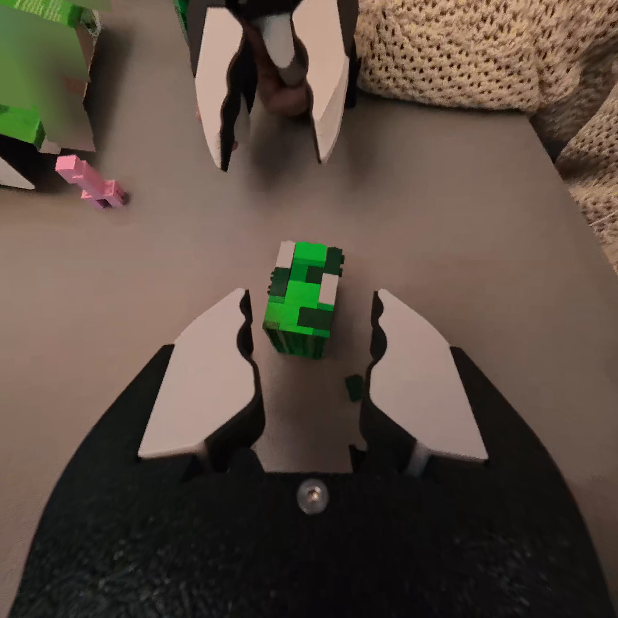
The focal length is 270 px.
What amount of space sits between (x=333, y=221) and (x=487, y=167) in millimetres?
154

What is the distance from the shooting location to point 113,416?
0.222ft

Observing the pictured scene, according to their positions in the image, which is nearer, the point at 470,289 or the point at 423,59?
the point at 470,289

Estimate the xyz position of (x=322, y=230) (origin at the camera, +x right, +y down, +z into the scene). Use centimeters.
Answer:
(1.1, -6.5, 22.0)

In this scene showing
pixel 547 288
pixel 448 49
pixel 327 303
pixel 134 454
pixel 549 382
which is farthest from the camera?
pixel 448 49

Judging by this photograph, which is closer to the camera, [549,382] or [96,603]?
[96,603]

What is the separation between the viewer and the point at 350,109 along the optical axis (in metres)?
0.269

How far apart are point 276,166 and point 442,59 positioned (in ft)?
0.559

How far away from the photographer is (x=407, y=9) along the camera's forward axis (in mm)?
219

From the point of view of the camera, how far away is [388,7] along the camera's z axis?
0.217 metres

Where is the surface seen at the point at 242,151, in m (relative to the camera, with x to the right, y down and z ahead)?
(-0.062, -0.146, 0.249)

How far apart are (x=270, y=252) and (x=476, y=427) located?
180 mm

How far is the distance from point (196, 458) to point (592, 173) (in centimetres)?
37.4

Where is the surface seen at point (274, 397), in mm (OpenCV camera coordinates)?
(-23, 58, 175)

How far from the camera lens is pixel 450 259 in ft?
0.693

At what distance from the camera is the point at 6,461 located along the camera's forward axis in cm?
16.1

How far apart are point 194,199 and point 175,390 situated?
20.4 centimetres

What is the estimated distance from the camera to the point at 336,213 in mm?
226

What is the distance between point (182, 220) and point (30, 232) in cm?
12.1

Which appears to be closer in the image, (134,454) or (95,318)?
(134,454)

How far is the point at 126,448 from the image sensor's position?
0.061 m

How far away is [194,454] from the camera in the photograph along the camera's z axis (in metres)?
0.061

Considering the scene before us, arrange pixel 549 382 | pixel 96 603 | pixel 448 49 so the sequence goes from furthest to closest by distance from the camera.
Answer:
pixel 448 49 → pixel 549 382 → pixel 96 603
